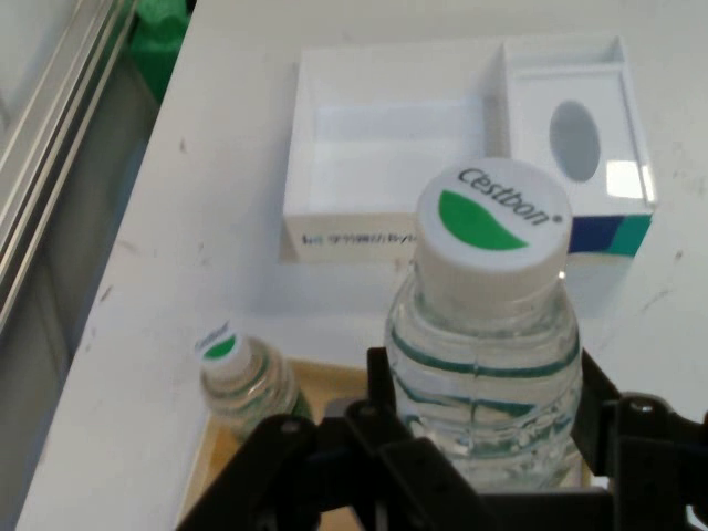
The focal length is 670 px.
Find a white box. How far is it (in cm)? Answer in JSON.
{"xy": [389, 115], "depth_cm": 70.2}
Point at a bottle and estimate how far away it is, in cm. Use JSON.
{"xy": [249, 384], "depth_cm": 40.9}
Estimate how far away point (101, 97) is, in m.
0.879
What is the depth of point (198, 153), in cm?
71.3
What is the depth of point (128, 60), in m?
1.010
